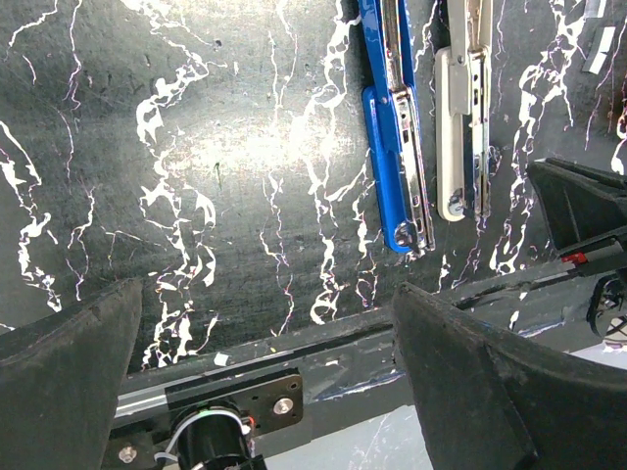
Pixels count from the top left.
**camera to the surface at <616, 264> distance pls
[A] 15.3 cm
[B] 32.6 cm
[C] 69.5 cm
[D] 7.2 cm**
[B] 32.6 cm

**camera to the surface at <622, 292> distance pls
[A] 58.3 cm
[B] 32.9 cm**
[A] 58.3 cm

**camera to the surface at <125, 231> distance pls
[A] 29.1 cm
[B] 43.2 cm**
[A] 29.1 cm

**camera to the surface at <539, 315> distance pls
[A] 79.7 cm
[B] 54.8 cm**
[B] 54.8 cm

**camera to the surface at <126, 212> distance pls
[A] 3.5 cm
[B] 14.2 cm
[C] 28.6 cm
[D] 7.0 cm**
[C] 28.6 cm

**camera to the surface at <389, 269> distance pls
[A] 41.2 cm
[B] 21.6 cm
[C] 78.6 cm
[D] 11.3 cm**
[A] 41.2 cm

